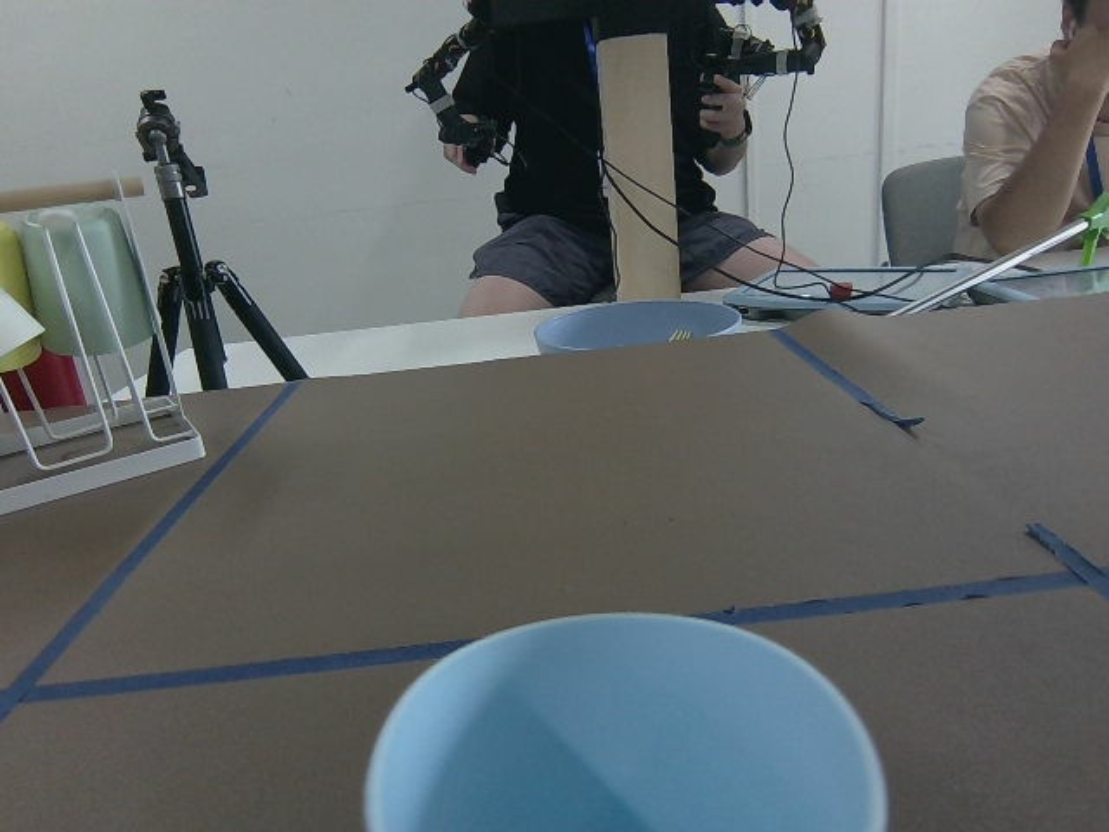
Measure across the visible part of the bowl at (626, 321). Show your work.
Actual size ≈ 19.7 cm
Edges: (534, 333), (737, 311)
Size in the image = sqrt((737 - 534)^2 + (333 - 311)^2) = 204 px
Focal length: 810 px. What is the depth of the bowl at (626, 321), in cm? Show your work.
Depth = focal length * actual size / size in the image = 810 * 19.7 / 204 = 78.2 cm
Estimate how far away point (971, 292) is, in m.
1.047
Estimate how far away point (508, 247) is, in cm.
146.9
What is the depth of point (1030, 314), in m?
0.635
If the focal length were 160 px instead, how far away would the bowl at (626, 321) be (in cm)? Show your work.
Depth = focal length * actual size / size in the image = 160 * 19.7 / 204 = 15.5 cm
